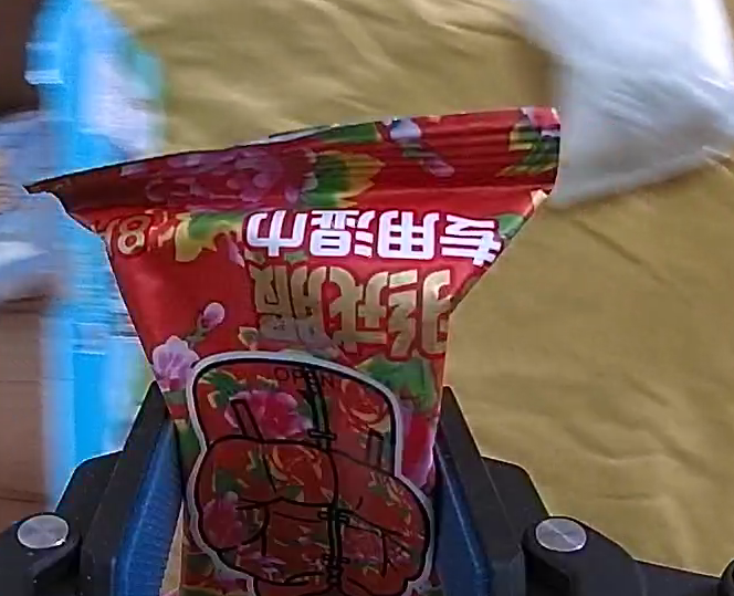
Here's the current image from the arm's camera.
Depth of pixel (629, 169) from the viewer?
Looks like 0.293 m.
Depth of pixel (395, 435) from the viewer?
Looks like 0.096 m.
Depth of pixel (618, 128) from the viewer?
Looks like 0.279 m.
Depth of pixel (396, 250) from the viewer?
Looks like 0.090 m.
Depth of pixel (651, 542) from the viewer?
Looks like 0.284 m.
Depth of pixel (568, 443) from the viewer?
Looks like 0.300 m.
